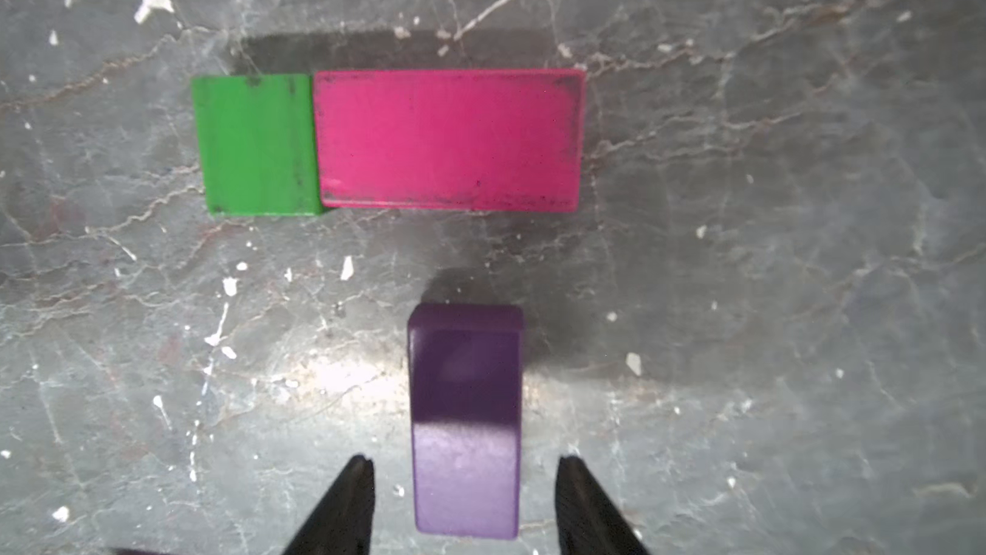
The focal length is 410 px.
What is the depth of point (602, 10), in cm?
9.6
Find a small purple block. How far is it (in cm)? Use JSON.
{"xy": [465, 342], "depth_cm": 9.8}
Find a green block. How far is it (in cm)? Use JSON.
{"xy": [254, 112], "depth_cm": 9.4}
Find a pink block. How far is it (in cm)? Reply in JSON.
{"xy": [445, 140], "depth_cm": 9.1}
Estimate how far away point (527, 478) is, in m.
0.13
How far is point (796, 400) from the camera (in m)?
0.11
